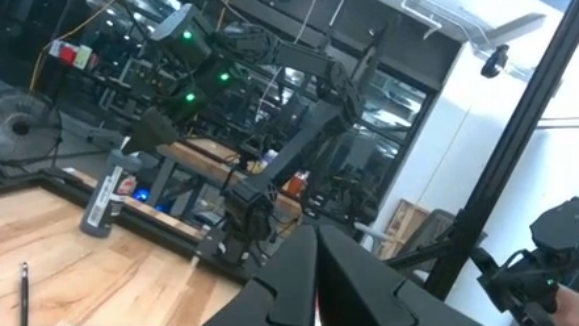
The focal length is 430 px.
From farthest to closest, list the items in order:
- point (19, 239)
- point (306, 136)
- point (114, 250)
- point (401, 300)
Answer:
point (306, 136) → point (114, 250) → point (19, 239) → point (401, 300)

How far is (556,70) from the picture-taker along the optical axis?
73.9 centimetres

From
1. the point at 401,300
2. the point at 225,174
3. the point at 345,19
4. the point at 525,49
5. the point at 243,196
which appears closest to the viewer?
the point at 401,300

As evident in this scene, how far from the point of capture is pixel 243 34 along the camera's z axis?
63.1cm

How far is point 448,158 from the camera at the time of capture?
4.260 m

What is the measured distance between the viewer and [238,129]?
3.495 meters

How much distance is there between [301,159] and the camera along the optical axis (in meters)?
0.806

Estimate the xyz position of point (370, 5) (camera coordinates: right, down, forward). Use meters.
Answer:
(0.822, -1.589, 4.345)

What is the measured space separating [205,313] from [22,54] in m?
4.466

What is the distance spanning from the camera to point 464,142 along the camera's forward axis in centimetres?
424.0

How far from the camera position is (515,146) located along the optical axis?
740 mm

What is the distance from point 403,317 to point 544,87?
31.98 inches

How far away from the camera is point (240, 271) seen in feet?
2.490

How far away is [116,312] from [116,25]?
422.1 cm

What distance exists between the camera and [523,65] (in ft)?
12.901

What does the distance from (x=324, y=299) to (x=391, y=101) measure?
447.5 centimetres

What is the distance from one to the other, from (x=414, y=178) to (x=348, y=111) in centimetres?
369.5

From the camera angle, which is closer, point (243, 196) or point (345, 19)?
point (243, 196)

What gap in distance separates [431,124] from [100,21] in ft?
11.212

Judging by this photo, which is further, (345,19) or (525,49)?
(345,19)

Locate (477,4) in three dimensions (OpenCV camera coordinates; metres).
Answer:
(1.663, -1.402, 3.799)

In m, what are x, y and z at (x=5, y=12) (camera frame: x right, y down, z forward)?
(-2.757, -1.460, 4.078)

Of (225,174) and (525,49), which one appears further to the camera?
(525,49)
